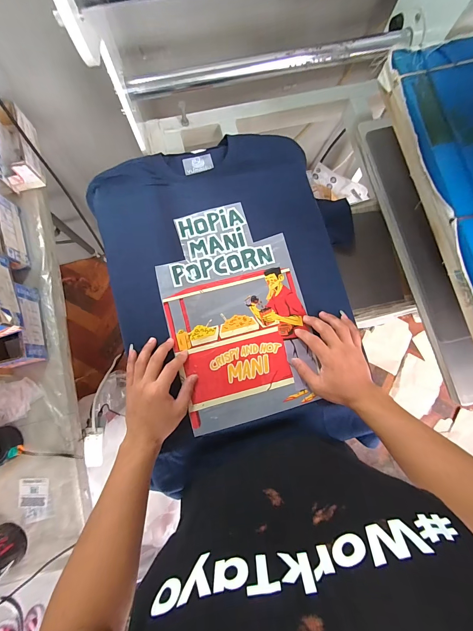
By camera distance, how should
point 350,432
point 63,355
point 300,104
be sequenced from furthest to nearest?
point 300,104, point 63,355, point 350,432

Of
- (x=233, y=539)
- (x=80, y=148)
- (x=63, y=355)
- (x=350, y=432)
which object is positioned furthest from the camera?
(x=80, y=148)

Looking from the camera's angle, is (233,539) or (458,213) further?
(458,213)

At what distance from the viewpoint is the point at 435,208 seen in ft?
1.51

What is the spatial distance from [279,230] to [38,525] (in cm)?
75.9

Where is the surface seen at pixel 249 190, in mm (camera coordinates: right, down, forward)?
(27, -248, 566)

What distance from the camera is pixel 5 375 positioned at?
62.2 centimetres

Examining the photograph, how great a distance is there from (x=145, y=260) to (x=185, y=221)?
4.20 inches

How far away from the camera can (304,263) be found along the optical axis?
1.753ft

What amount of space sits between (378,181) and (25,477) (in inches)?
37.79

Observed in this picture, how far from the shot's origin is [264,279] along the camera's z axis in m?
0.53

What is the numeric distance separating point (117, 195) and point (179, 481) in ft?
1.77

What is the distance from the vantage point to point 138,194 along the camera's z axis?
0.57 m

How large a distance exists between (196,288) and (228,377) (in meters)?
0.17

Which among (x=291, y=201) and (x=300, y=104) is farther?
(x=300, y=104)

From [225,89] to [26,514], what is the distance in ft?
3.56

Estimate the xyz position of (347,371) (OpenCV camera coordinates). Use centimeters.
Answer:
(17.7, 8.9, 44.9)

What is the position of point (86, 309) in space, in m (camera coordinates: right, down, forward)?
(-0.784, -0.031, 1.505)

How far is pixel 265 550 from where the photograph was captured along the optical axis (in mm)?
230

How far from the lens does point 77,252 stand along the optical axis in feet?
4.84

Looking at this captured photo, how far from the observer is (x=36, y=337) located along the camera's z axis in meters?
0.61

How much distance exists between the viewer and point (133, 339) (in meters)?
0.50
